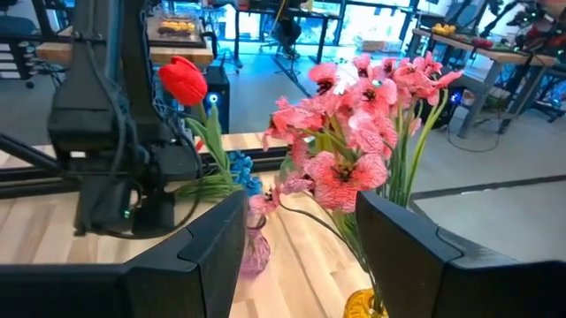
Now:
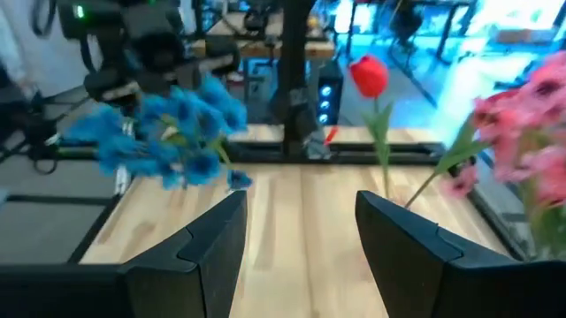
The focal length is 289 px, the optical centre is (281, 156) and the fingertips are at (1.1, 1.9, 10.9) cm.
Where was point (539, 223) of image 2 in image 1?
[343, 227]
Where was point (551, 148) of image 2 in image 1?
[325, 153]
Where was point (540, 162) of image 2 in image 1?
[316, 168]
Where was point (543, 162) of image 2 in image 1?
[318, 167]
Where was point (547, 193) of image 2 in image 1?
[323, 202]
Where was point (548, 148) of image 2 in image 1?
[323, 153]
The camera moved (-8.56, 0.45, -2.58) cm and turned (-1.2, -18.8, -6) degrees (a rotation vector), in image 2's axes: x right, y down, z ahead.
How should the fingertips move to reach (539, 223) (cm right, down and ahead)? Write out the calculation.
In image 1: (343, 227)
Lens distortion: small
Corrected for the turn = (343, 227) rotated by (1.2, 18.8, 6) degrees = (444, 242)
Disparity in x = 444 - 539 = -95 px
Pixels from centre = 444 - 281 = 163 px
Depth = (focal length * move right - pixels from centre * move ahead) / disparity = (289 * (-8.56) - 163 * (-2.58)) / (-95) = (-2473.84 - (-420.54)) / (-95) = -2053.3 / (-95) = 21.6 cm
Right of the camera ~ 19.6 cm
Down from the camera ~ 5.1 cm
Offset = (right, down, depth) - fingertips = (19.6, 5.1, 21.6) - (1.1, 1.9, 10.9) = (18.5, 3.2, 10.7) cm
Between the fingers? no
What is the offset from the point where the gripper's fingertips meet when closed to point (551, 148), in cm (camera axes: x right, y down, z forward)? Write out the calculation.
In image 1: (325, 153)
Lens distortion: small
Corrected for the turn = (325, 153) rotated by (1.2, 18.8, 6) degrees = (431, 157)
Disparity in x = 431 - 551 = -120 px
Pixels from centre = 431 - 281 = 150 px
Depth = (focal length * move right - pixels from centre * move ahead) / disparity = (289 * (-8.56) - 150 * (-2.58)) / (-120) = (-2473.84 - (-387)) / (-120) = -2086.84 / (-120) = 17.4 cm
Right of the camera ~ 16.5 cm
Down from the camera ~ -0.4 cm
Offset = (right, down, depth) - fingertips = (16.5, -0.4, 17.4) - (1.1, 1.9, 10.9) = (15.4, -2.3, 6.5) cm
Between the fingers? no
